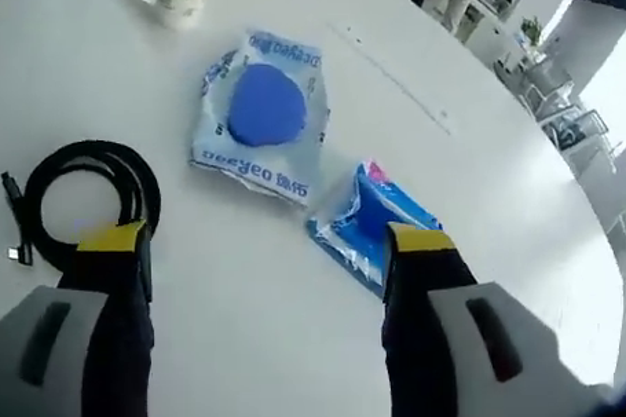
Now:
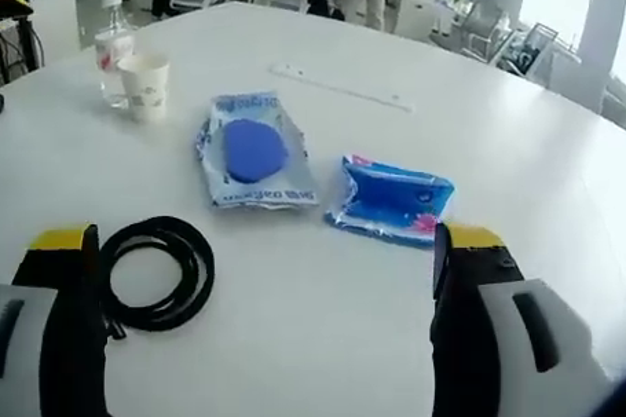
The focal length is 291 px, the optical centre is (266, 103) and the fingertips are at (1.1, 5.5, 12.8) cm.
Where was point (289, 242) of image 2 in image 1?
[257, 236]
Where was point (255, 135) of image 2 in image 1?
[276, 90]
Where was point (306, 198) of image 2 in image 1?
[296, 193]
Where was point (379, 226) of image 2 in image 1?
[361, 261]
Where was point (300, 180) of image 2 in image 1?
[302, 168]
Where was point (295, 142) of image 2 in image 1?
[318, 117]
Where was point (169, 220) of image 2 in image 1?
[130, 153]
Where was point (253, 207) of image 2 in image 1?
[230, 179]
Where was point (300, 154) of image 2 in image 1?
[316, 135]
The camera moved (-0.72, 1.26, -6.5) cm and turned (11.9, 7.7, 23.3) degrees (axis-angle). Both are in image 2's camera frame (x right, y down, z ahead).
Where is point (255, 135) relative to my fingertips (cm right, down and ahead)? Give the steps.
In image 1: (276, 90)
Lens distortion: small
With the camera's turn undone = (276, 90) rotated by (-11.9, -7.7, -23.3) degrees = (244, 154)
Disparity in y = 154 - 135 = 19 px
Pixels from centre = 154 - 103 = 51 px
Depth = (focal length * move down - pixels from centre * move ahead) / disparity = (291 * 1.26 - 51 * (-6.5)) / 19 = (366.66 - (-331.5)) / 19 = 698.16 / 19 = 36.7 cm
Right of the camera = (x - centre x) * depth / focal length = (255 - 266) * 36.7 / 291 = -1.4 cm
Down from the camera = (y - centre y) * depth / focal length = (135 - 103) * 36.7 / 291 = 4.0 cm
From the fingertips = (right, down, depth) - fingertips = (-1.4, 4.0, 36.7) - (1.1, 5.5, 12.8) = (-2.5, -1.5, 23.9) cm
If I closed now, would that point be between the fingertips? no
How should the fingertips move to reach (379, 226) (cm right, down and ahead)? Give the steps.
In image 1: (361, 261)
Lens distortion: large, but it mostly cancels out here
With the camera's turn undone = (361, 261) rotated by (-11.9, -7.7, -23.3) degrees = (400, 288)
Disparity in y = 288 - 226 = 62 px
Pixels from centre = 288 - 103 = 185 px
Depth = (focal length * move down - pixels from centre * move ahead) / disparity = (291 * 1.26 - 185 * (-6.5)) / 62 = (366.66 - (-1202.5)) / 62 = 1569.16 / 62 = 25.3 cm
Right of the camera: about 11.1 cm
Down from the camera: about 12.2 cm
From the fingertips = (right, down, depth) - fingertips = (11.1, 12.2, 25.3) - (1.1, 5.5, 12.8) = (10.0, 6.7, 12.5) cm
If I closed now, would that point be between the fingertips? no
